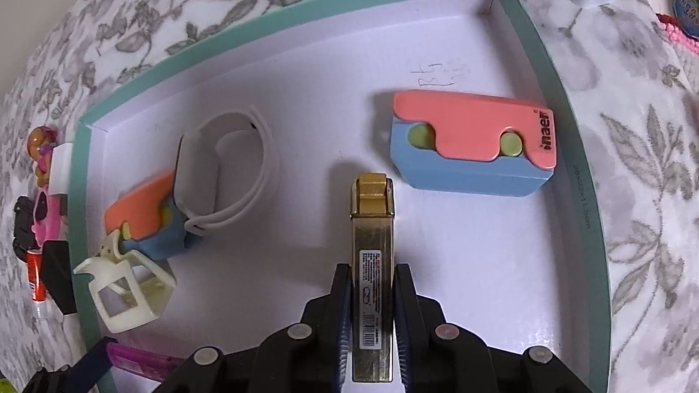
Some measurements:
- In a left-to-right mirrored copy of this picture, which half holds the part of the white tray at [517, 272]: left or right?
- left
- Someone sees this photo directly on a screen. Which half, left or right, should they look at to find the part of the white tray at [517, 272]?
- right
